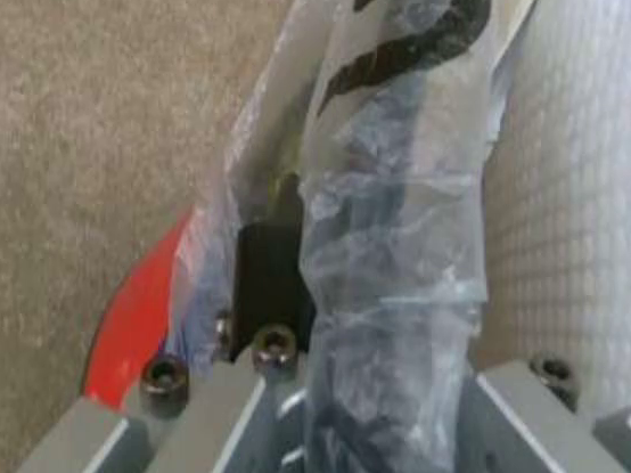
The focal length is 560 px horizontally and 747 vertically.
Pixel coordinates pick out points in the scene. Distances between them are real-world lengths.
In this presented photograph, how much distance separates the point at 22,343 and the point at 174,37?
0.23 metres

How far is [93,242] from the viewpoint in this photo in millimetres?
389

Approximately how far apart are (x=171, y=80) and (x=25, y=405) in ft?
0.74

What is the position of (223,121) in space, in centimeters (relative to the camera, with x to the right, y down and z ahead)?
(-8.0, -7.5, 47.1)

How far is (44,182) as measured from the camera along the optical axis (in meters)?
0.39

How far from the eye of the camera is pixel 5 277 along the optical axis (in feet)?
1.16

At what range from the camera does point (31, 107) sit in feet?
1.31

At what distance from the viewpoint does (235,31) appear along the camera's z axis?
50.7 centimetres

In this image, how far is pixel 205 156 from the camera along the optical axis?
17.82 inches

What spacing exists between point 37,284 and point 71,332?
3.4 centimetres

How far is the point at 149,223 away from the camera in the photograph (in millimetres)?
413

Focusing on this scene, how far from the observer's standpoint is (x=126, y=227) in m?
0.40

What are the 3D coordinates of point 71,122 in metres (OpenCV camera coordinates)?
(-0.188, -0.066, 0.408)

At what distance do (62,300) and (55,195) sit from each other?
0.197 ft

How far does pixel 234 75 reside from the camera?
19.36 inches

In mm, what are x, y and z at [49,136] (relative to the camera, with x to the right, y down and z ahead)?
(-200, -57, 398)
